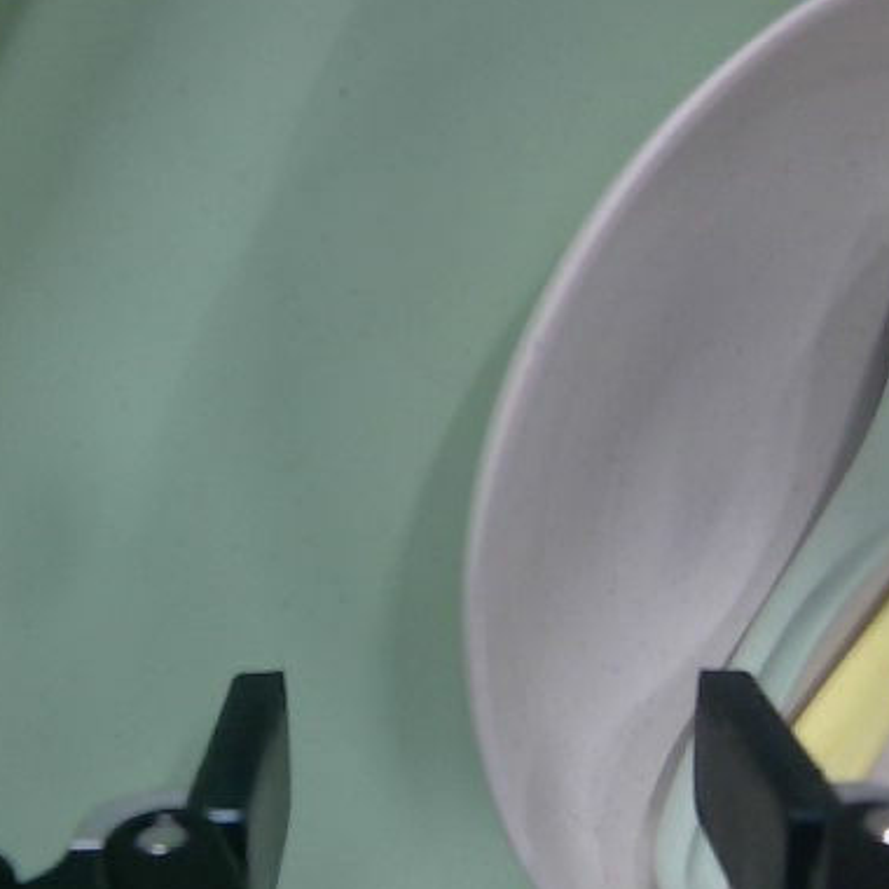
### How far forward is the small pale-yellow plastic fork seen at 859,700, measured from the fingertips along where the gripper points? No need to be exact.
About 6 cm along the axis.

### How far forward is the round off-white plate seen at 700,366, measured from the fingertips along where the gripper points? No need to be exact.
About 4 cm along the axis.

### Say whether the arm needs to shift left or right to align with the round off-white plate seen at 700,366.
It's right for the round off-white plate seen at 700,366.

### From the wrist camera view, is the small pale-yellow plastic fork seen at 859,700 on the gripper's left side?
No.

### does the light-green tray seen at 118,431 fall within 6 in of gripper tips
Yes.

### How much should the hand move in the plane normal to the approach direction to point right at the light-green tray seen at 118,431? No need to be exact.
In the gripper's frame, pointing the fingers straight at the light-green tray seen at 118,431 calls for a shift of 5 cm left and 4 cm up.

